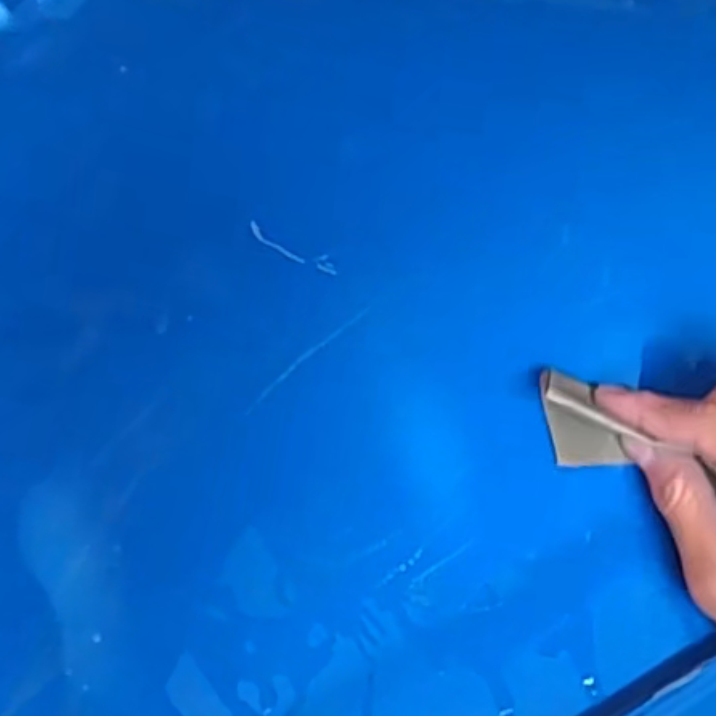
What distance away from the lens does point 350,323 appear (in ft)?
1.078

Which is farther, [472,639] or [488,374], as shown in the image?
[488,374]

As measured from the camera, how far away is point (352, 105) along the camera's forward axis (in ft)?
1.373

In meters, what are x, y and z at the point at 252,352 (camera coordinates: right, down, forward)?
(-0.036, -0.001, 0.317)

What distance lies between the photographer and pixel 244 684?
0.880 feet

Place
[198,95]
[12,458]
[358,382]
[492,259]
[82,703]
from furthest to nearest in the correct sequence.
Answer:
[198,95]
[492,259]
[358,382]
[12,458]
[82,703]

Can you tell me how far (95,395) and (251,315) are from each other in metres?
0.060

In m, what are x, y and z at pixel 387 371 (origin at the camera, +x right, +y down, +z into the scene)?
(0.010, 0.005, 0.320)

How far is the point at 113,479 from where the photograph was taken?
287 millimetres

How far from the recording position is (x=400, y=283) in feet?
1.120

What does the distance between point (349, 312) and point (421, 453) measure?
0.059 metres

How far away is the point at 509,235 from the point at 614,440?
9.3 cm

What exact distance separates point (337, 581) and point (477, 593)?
0.151 ft

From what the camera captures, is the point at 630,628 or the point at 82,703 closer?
the point at 82,703

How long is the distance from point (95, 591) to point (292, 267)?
0.443ft

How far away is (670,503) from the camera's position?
11.94 inches

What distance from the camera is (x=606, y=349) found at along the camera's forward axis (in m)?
0.341

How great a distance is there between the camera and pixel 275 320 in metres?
0.327

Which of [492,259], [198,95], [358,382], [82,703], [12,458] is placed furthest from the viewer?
[198,95]

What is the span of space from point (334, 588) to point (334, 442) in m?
0.048

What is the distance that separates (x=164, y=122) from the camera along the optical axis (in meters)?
0.399

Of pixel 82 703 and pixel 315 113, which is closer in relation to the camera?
pixel 82 703

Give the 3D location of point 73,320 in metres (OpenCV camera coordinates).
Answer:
(-0.096, -0.012, 0.320)
